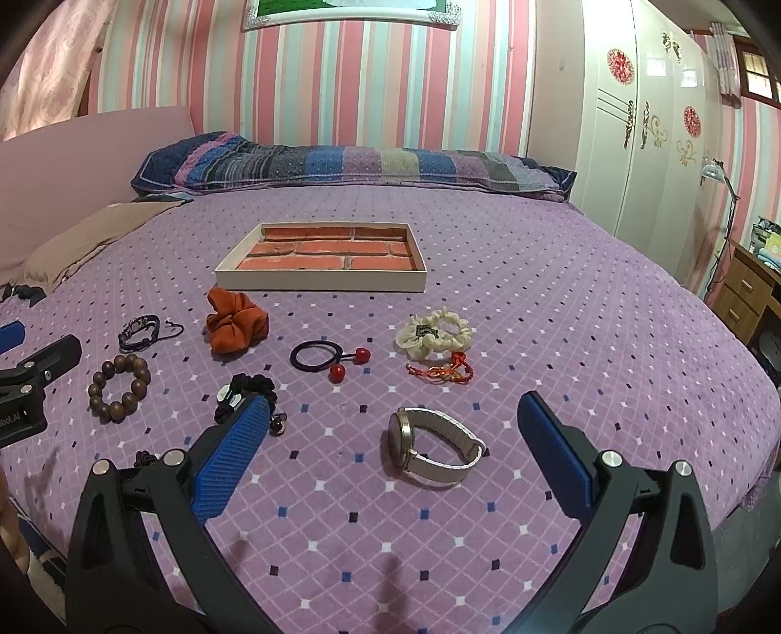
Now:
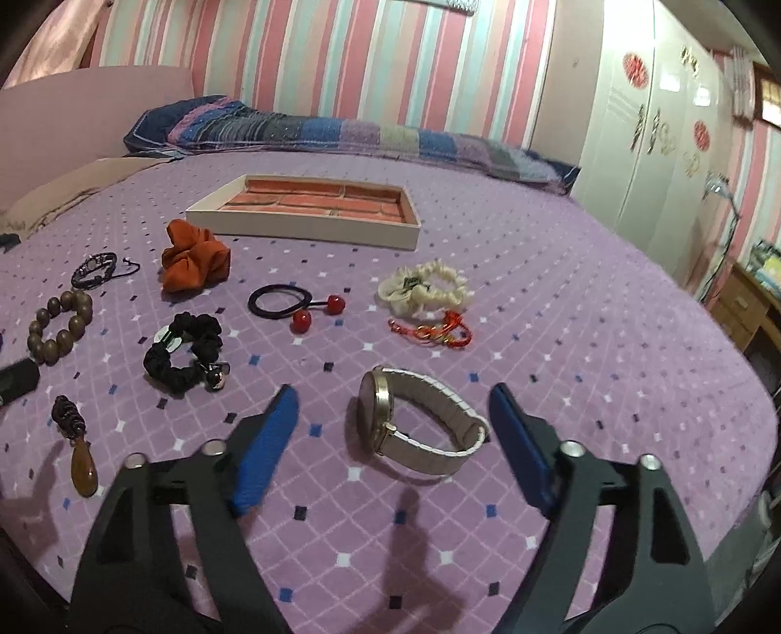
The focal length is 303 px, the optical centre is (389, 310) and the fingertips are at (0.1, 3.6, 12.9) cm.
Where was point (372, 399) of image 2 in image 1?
[399, 431]
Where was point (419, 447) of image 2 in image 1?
[434, 465]
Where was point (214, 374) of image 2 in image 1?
[276, 423]
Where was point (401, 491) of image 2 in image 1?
[424, 495]
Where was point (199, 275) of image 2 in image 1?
[244, 339]
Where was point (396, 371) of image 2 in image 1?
[414, 410]
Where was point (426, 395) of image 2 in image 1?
[439, 425]
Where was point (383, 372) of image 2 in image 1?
[405, 412]
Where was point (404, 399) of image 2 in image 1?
[423, 428]
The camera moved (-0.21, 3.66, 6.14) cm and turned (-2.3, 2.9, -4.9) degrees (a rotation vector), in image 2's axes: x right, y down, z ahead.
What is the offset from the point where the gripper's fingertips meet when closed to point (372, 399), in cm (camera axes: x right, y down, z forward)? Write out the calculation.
In image 1: (399, 431)
Lens distortion: too large to triangulate
Depth ≈ 15.2 cm
Right of the camera = (x − centre x) × depth ÷ focal length = (372 − 389) × 15.2 ÷ 303 = -0.9 cm
Down from the camera = (y − centre y) × depth ÷ focal length = (399 − 310) × 15.2 ÷ 303 = 4.5 cm
From the fingertips = (right, down, depth) − fingertips = (-0.9, 4.5, 15.2) − (0.1, 3.6, 12.9) = (-1.0, 0.9, 2.3) cm
If I closed now, would that point be between the fingertips? no
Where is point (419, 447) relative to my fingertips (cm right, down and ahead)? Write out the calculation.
In image 1: (434, 465)
Lens distortion: too large to triangulate
Depth ≈ 13.9 cm
Right of the camera ≈ 1.5 cm
Down from the camera ≈ 6.9 cm
From the fingertips = (right, down, depth) − fingertips = (1.5, 6.9, 13.9) − (0.1, 3.6, 12.9) = (1.4, 3.3, 1.0) cm
If I closed now, would that point be between the fingertips? no
